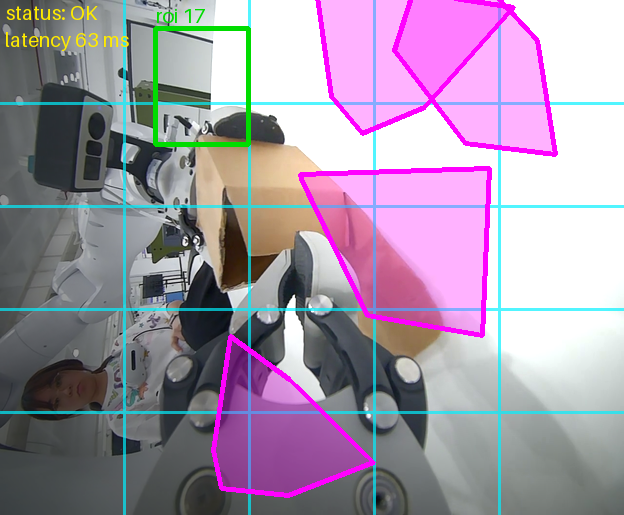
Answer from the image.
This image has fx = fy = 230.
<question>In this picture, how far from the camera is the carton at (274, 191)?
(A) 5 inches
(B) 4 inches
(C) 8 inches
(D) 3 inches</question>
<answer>A</answer>
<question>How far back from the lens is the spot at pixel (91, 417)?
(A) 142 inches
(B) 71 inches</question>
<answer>A</answer>
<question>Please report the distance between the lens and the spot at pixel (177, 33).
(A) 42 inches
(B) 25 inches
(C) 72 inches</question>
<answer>A</answer>
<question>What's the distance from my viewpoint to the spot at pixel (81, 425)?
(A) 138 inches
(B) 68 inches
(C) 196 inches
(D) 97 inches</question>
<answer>A</answer>
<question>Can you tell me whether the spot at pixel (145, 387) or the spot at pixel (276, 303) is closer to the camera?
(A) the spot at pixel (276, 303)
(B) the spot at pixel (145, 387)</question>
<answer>A</answer>
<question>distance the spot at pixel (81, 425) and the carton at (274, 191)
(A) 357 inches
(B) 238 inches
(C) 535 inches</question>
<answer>B</answer>
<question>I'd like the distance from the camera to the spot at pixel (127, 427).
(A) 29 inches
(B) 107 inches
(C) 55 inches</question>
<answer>A</answer>
